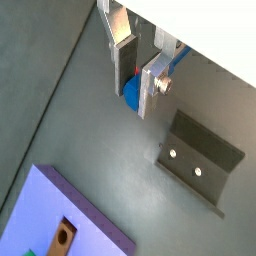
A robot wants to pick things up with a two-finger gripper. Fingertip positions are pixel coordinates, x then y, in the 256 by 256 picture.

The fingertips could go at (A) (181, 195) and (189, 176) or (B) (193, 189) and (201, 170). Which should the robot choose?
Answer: A

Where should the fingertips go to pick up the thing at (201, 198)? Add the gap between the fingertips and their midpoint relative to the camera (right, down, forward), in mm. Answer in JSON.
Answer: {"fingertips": [[180, 194], [188, 176]], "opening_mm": 29, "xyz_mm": [108, 76, 281]}

